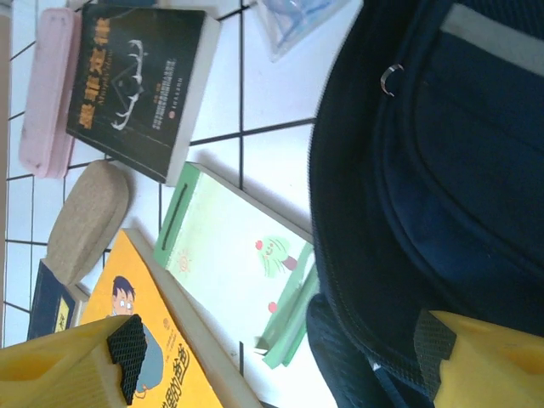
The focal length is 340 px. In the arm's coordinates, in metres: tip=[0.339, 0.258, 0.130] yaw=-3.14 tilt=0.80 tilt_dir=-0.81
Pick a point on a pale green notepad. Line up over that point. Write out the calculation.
Pale green notepad: pixel (240, 259)
Spot straight below the gripper: (390, 285)
Error right in the picture: about -0.109 m
Error up in the picture: about 0.009 m
Picture right, in the arm's axes = (cos(yaw), sin(yaw)) = (cos(-3.14), sin(-3.14)) = (-1.000, -0.002)
Picture up, in the arm's axes = (-sin(yaw), cos(yaw)) = (0.002, -1.000)
Move = error right * picture right + error up * picture up = -0.109 * (-1.000, -0.002) + 0.009 * (0.002, -1.000) = (0.109, -0.009) m
Goal = tip + move = (0.339, 0.258) + (0.109, -0.009) = (0.448, 0.249) m
Distance to move = sqrt(0.109^2 + (-0.009)^2) = 0.109 m
Lined up already (within 0.02 m)? 0.109 >= 0.02, so no
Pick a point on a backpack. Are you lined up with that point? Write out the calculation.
Backpack: pixel (427, 148)
Spot straight below the gripper: (390, 285)
Error right in the picture: about 0.022 m
Error up in the picture: about 0.068 m
Picture right, in the arm's axes = (cos(yaw), sin(yaw)) = (cos(-3.14), sin(-3.14)) = (-1.000, -0.002)
Picture up, in the arm's axes = (-sin(yaw), cos(yaw)) = (0.002, -1.000)
Move = error right * picture right + error up * picture up = 0.022 * (-1.000, -0.002) + 0.068 * (0.002, -1.000) = (-0.022, -0.068) m
Goal = tip + move = (0.339, 0.258) + (-0.022, -0.068) = (0.317, 0.190) m
Distance to move = sqrt((-0.022)^2 + (-0.068)^2) = 0.071 m
Lined up (within 0.02 m)? 0.071 >= 0.02, so no
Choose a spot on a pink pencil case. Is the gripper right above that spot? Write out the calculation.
Pink pencil case: pixel (46, 142)
Spot straight below the gripper: (390, 285)
Error right in the picture: about -0.395 m
Error up in the picture: about 0.143 m
Picture right, in the arm's axes = (cos(yaw), sin(yaw)) = (cos(-3.14), sin(-3.14)) = (-1.000, -0.002)
Picture up, in the arm's axes = (-sin(yaw), cos(yaw)) = (0.002, -1.000)
Move = error right * picture right + error up * picture up = -0.395 * (-1.000, -0.002) + 0.143 * (0.002, -1.000) = (0.395, -0.142) m
Goal = tip + move = (0.339, 0.258) + (0.395, -0.142) = (0.734, 0.116) m
Distance to move = sqrt(0.395^2 + (-0.142)^2) = 0.420 m
Lined up (within 0.02 m)? 0.420 >= 0.02, so no
